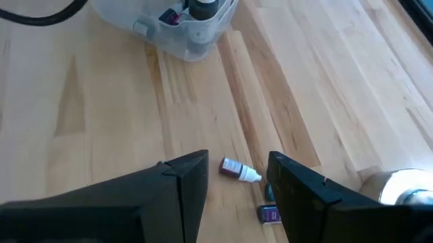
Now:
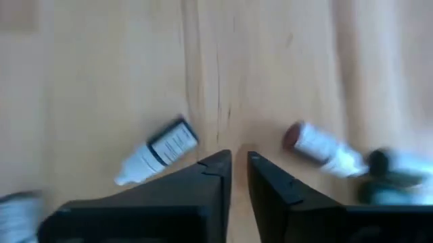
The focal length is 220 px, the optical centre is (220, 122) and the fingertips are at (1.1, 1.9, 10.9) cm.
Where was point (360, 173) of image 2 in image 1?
[259, 179]
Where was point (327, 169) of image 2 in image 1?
[242, 178]
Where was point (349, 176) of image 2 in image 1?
[254, 181]
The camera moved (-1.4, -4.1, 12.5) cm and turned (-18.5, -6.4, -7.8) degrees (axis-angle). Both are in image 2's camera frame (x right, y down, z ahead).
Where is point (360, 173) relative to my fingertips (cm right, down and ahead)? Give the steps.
In image 1: (259, 179)
Lens distortion: small
Corrected for the turn = (259, 179) rotated by (18.5, 6.4, 7.8) degrees = (280, 114)
Disparity in x = 280 - 360 = -80 px
Pixels from centre = 280 - 220 = 60 px
Depth = (focal length · move right - pixels from centre · move ahead) / disparity = (220 · (-1.4) - 60 · 12.5) / (-80) = (-308 - 750) / (-80) = -1058 / (-80) = 13.2 cm
Right of the camera = (x - centre x) · depth / focal length = (360 - 220) · 13.2 / 220 = 8.4 cm
Down from the camera = (y - centre y) · depth / focal length = (173 - 122) · 13.2 / 220 = 3.1 cm
Offset = (right, down, depth) - fingertips = (8.4, 3.1, 13.2) - (1.1, 1.9, 10.9) = (7.3, 1.2, 2.3) cm
Would closing now pinch that exact spot? no
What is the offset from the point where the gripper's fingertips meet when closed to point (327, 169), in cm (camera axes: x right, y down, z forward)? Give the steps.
In image 1: (242, 178)
Lens distortion: small
Corrected for the turn = (242, 178) rotated by (18.5, 6.4, 7.8) degrees = (263, 110)
Disparity in x = 263 - 327 = -64 px
Pixels from centre = 263 - 220 = 43 px
Depth = (focal length · move right - pixels from centre · move ahead) / disparity = (220 · (-1.4) - 43 · 12.5) / (-64) = (-308 - 537.5) / (-64) = -845.5 / (-64) = 13.2 cm
Right of the camera = (x - centre x) · depth / focal length = (327 - 220) · 13.2 / 220 = 6.4 cm
Down from the camera = (y - centre y) · depth / focal length = (169 - 122) · 13.2 / 220 = 2.8 cm
Offset = (right, down, depth) - fingertips = (6.4, 2.8, 13.2) - (1.1, 1.9, 10.9) = (5.3, 0.9, 2.3) cm
Would closing now pinch that exact spot? no
